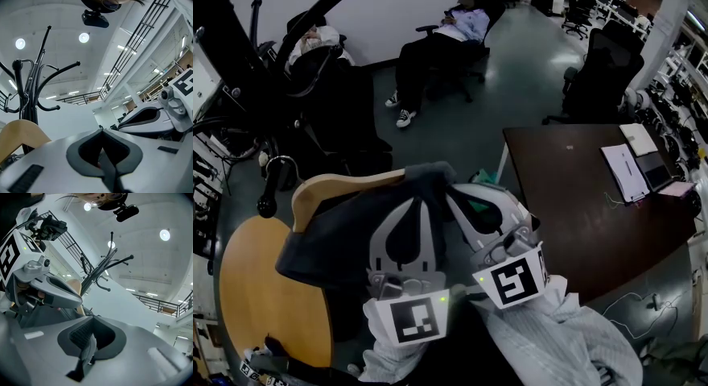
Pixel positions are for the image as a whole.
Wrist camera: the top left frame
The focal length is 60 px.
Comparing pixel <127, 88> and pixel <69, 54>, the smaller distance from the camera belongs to pixel <127, 88>.
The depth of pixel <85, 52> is 3.93 m.
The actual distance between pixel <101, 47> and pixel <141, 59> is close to 2.93 m.
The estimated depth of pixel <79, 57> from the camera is 4.12 m.
